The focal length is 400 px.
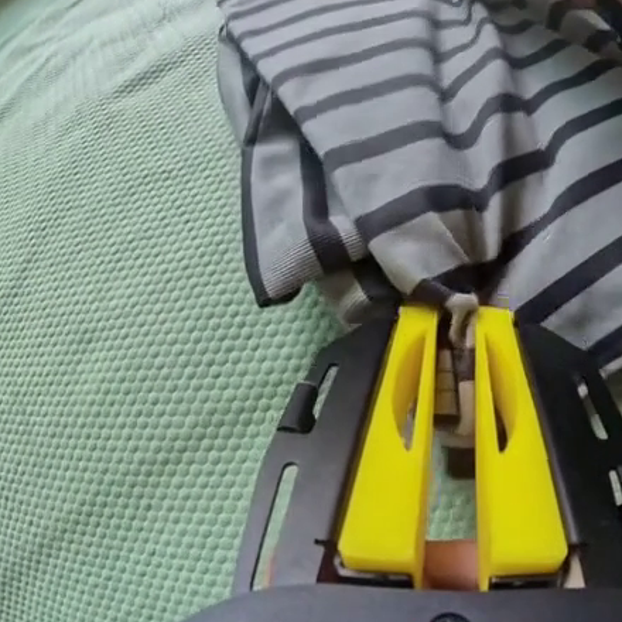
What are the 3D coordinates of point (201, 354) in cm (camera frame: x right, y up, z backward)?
(-7.4, -2.7, -26.7)

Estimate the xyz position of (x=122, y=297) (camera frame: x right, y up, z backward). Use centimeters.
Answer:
(-14.6, 1.1, -29.8)

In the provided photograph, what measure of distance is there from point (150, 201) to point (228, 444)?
0.668 feet

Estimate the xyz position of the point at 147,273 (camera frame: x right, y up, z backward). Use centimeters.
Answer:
(-12.5, 2.8, -29.9)

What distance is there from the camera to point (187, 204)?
1.022ft

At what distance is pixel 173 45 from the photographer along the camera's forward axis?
16.10 inches

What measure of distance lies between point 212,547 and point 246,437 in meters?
0.074

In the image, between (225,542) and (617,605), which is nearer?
(617,605)

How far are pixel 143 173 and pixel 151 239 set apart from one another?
7.4 centimetres

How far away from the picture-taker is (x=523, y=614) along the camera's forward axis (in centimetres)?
3.9

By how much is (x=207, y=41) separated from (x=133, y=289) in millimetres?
292

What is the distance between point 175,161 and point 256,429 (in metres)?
0.231

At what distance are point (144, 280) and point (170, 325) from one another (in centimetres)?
4.5

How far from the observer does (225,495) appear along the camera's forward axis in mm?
235

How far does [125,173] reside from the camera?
1.128 feet

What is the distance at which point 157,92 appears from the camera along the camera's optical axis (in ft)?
1.236

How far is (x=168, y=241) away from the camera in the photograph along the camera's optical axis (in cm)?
30.4

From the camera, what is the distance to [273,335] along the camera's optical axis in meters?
0.259

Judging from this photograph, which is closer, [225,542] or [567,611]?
[567,611]

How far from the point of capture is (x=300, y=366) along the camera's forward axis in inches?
9.44
